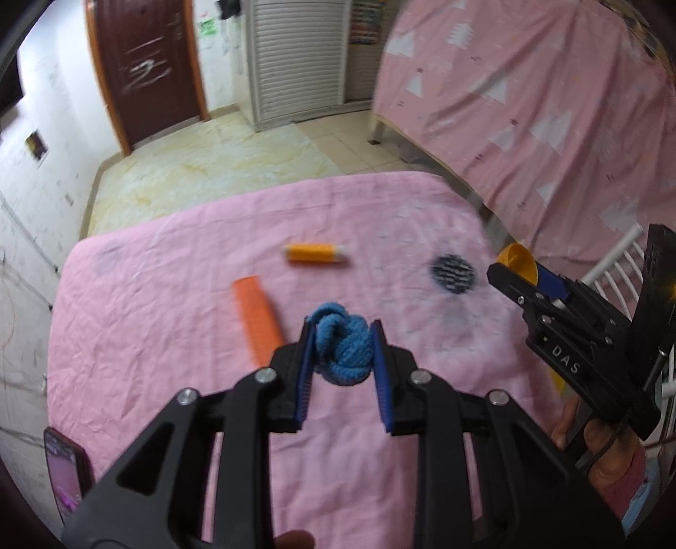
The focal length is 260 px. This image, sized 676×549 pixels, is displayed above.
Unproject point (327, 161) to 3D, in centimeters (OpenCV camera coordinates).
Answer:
(-9.3, -67.4, 157.0)

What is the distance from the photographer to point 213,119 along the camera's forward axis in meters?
1.88

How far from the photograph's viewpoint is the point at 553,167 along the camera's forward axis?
2.556 feet

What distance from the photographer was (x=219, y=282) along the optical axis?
0.753 feet

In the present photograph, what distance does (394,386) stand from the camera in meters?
0.07

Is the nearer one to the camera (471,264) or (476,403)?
(476,403)

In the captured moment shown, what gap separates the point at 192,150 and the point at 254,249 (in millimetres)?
1928

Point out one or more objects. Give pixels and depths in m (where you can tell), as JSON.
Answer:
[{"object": "phone", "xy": [62, 476]}, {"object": "blue knotted rope ball", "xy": [344, 355]}, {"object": "cup", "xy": [518, 257], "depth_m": 0.177}, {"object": "orange box", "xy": [257, 321], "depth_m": 0.189}, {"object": "orange tube", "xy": [317, 253], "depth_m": 0.241}, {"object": "pink-covered table", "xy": [168, 358], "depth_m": 0.183}]

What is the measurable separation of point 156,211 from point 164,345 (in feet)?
4.91

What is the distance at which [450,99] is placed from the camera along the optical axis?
1047 mm

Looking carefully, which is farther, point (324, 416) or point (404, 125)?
point (404, 125)

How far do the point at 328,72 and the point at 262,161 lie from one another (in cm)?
92.2

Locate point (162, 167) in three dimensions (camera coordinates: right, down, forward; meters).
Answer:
(-1.325, -0.733, 1.487)

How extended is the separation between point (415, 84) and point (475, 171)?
1.979 feet

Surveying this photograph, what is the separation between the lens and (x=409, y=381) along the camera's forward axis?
7.5cm

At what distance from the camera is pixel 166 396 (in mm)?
164

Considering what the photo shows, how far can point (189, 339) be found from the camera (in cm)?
19.6

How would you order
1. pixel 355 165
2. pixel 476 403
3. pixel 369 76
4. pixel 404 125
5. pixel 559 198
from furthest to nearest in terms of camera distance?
pixel 369 76 > pixel 355 165 > pixel 404 125 > pixel 559 198 > pixel 476 403
